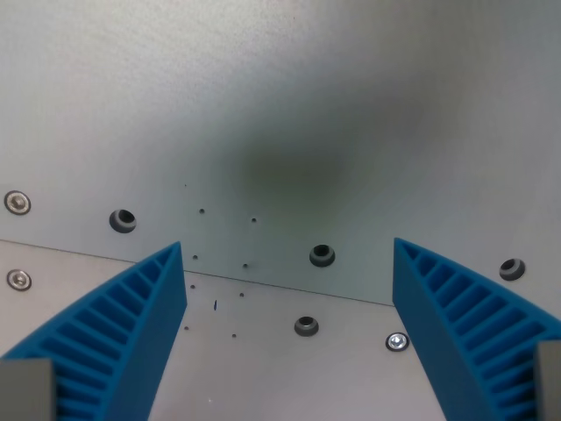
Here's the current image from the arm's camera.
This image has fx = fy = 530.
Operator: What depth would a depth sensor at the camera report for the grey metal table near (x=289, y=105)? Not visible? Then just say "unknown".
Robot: 33.0 cm.
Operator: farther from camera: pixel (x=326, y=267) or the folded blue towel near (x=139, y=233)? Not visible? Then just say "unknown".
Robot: unknown
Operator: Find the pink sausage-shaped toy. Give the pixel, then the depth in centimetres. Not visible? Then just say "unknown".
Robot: unknown
